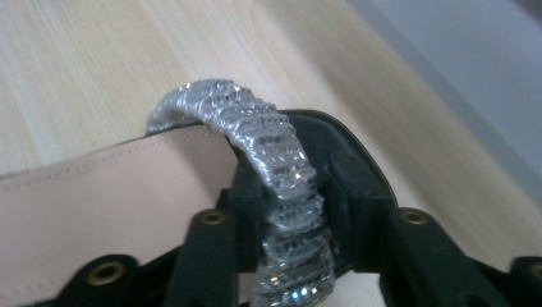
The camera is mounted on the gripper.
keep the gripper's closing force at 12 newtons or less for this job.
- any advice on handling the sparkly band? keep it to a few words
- grip gently, don't scrape the stones
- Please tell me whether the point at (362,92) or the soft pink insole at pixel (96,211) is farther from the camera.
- the point at (362,92)
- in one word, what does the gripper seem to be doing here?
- grasping
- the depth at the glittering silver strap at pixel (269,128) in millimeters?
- 90mm
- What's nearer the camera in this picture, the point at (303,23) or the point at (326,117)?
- the point at (326,117)
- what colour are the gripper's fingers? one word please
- black
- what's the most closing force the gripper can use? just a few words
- 12 newtons
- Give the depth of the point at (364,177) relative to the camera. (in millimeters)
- 81mm
